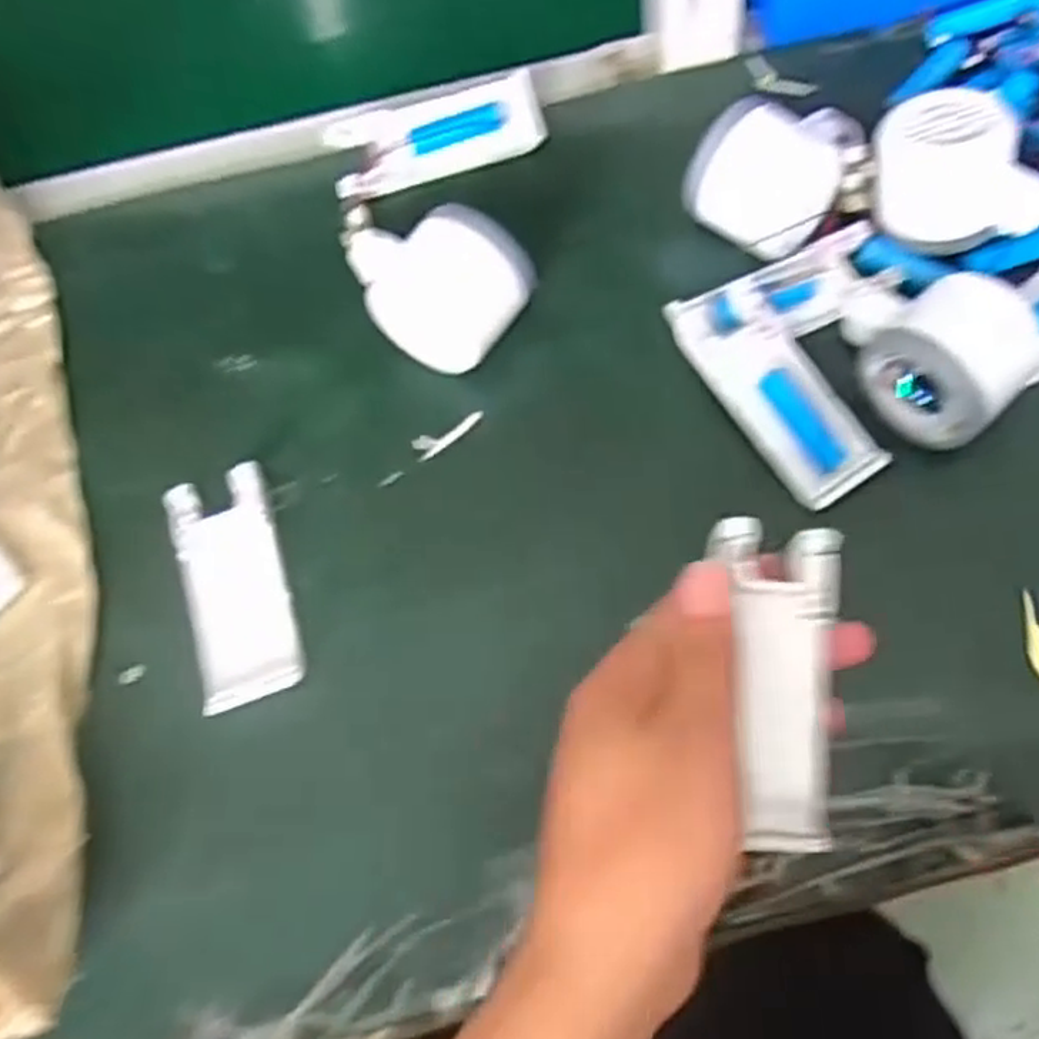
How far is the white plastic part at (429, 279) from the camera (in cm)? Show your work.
Edge pixels: (349, 234), (493, 348)
Physical size: about 8.3 cm
Size in the image = sqrt((493 - 349)^2 + (348 - 234)^2) = 184 px
Focal length: about 960 px
Distance = focal length * physical size / size in the image = 960 * 8.3 / 184 = 43.3 cm
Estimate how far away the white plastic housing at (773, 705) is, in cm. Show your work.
Edge pixels: (758, 520), (745, 850)
Physical size: about 11.0 cm
Size in the image = sqrt((758 - 745)^2 + (850 - 520)^2) = 330 px
Distance = focal length * physical size / size in the image = 960 * 11.0 / 330 = 32.0 cm
